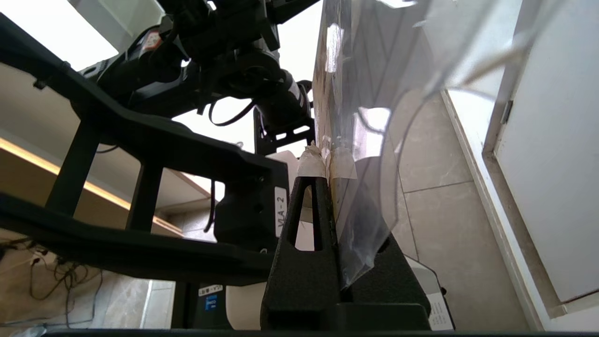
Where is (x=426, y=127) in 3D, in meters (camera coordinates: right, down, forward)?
(0.615, -0.215, 1.513)

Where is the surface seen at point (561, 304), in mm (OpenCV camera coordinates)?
(723, 372, 849)

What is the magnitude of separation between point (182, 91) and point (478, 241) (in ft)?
3.915

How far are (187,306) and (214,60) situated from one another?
14.82 inches

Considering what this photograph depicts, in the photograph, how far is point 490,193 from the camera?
112.7cm

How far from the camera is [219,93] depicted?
46.6 cm

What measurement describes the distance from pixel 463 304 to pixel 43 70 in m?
1.307

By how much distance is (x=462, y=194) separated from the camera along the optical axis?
129.1cm

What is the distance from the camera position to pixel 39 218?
129 mm

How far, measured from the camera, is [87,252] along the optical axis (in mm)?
149

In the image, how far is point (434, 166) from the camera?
1.397 m

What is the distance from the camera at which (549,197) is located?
769mm

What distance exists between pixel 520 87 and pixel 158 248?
36.72 inches

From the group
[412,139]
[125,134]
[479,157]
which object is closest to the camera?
[125,134]

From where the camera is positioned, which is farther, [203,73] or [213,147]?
[203,73]

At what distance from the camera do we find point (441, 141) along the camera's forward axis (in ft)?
4.737

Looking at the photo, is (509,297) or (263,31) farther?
(509,297)
